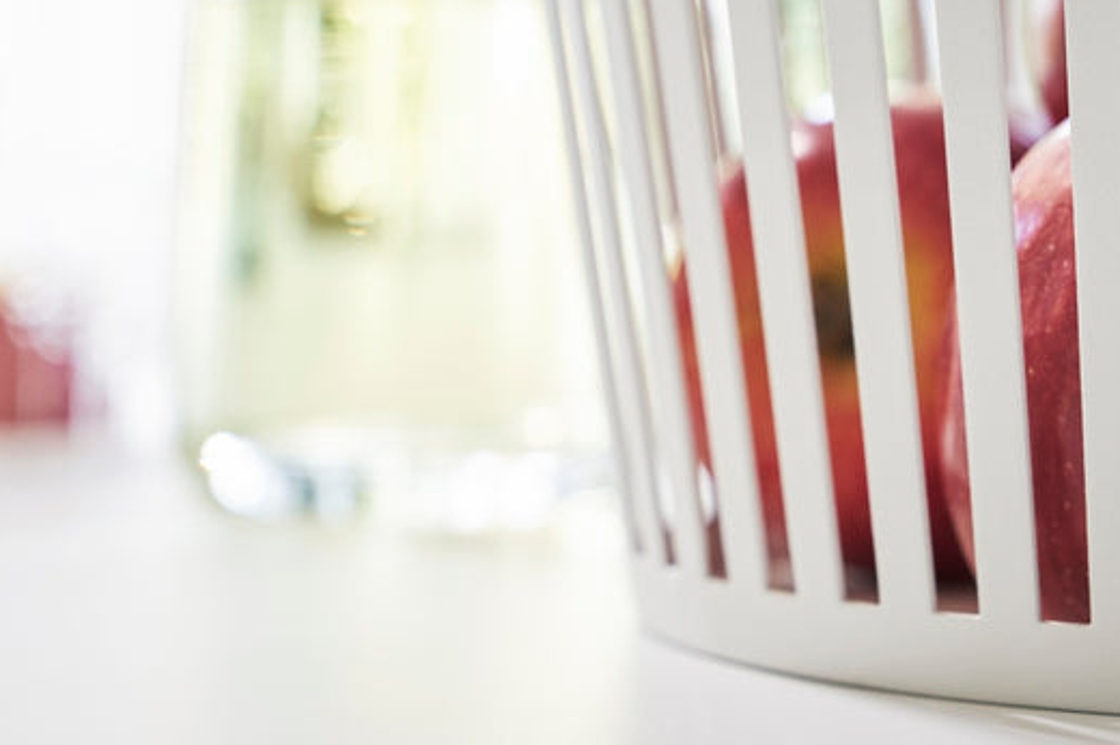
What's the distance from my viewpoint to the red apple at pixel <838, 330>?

46.5 cm

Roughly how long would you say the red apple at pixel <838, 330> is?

7.3 cm

